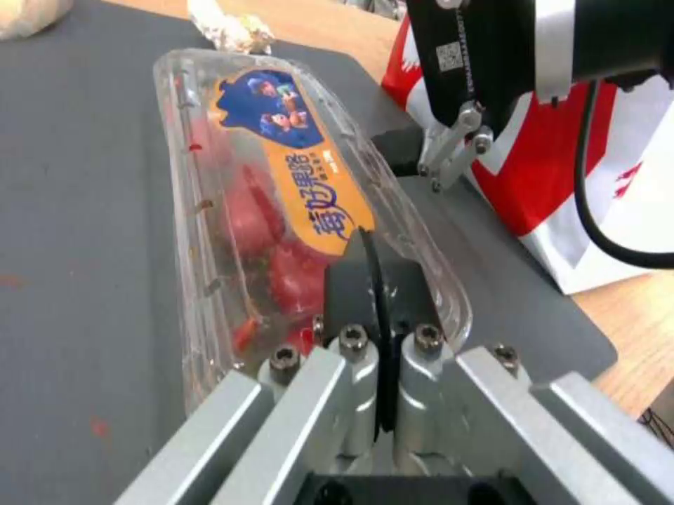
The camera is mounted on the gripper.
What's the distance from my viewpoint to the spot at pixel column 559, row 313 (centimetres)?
23.6 cm
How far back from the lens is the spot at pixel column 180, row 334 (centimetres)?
14.3 cm
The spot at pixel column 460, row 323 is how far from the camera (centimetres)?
19.9 cm
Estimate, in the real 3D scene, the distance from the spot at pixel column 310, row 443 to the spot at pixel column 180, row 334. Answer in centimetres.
9.4 cm
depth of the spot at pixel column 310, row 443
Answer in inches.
2.8 in
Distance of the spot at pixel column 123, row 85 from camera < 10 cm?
No
